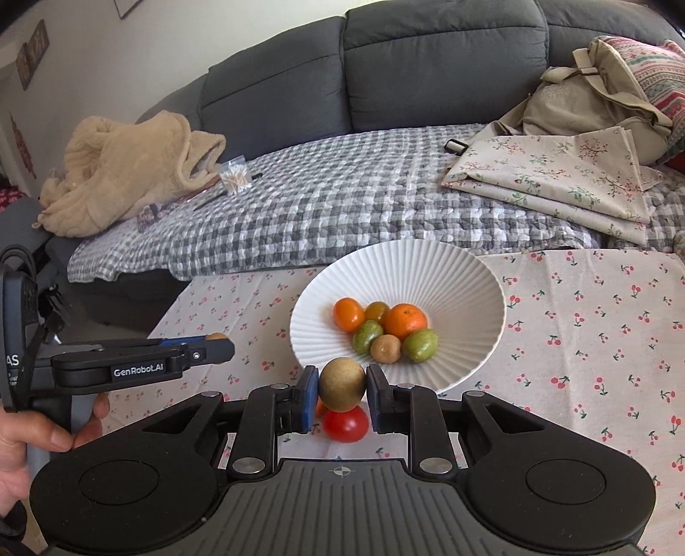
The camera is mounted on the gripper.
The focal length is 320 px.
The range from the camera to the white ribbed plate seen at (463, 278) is 12.8 in.
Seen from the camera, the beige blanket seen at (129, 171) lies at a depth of 37.1 in.
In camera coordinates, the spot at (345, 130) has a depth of 34.2 in.
